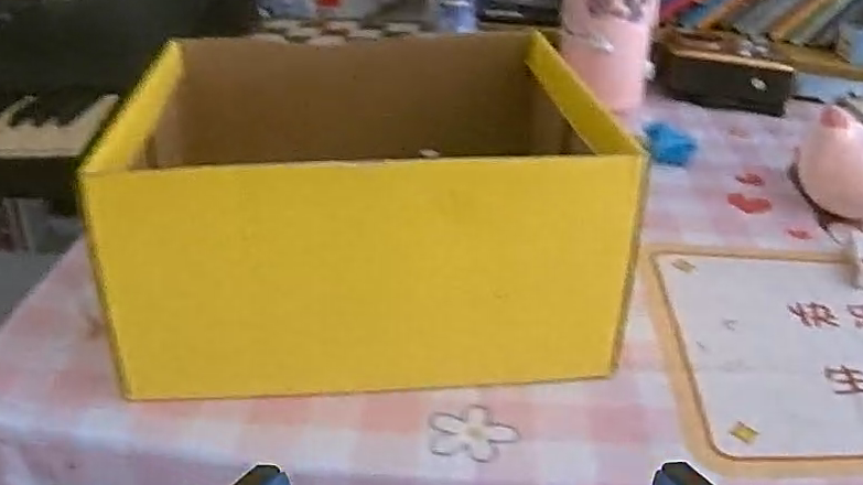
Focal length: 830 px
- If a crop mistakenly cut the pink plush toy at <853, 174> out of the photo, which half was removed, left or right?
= right
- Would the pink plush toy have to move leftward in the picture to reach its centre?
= yes
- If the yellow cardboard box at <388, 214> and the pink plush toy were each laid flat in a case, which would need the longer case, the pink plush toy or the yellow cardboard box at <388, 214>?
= the yellow cardboard box
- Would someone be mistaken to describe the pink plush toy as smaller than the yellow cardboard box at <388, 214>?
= no
